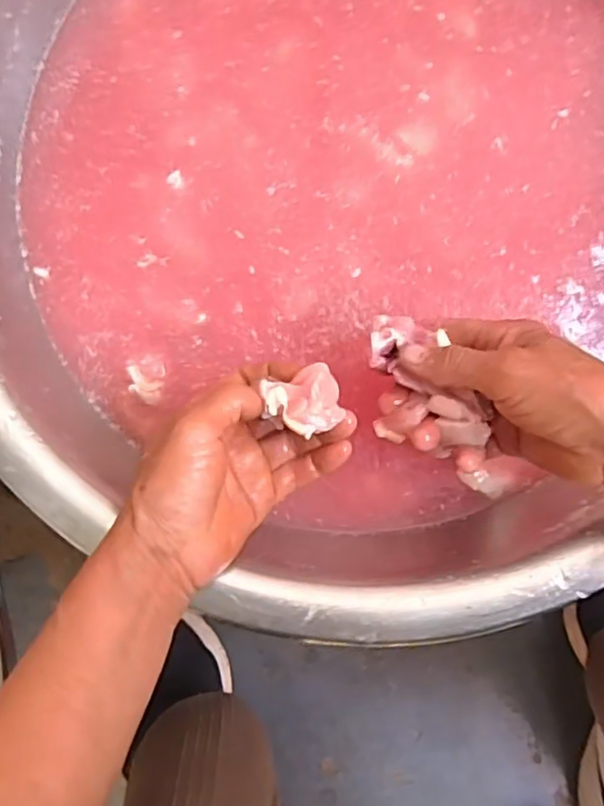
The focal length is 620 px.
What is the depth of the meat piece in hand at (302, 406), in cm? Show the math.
Opposite edges: (262, 416), (339, 392)
Physical size ≈ 4.3 cm
Apparent size = √((339 − 262)² + (416 − 392)²) = 81 px
Depth = focal length × physical size / apparent size = 620 × 4.3 / 81 = 32.9 cm
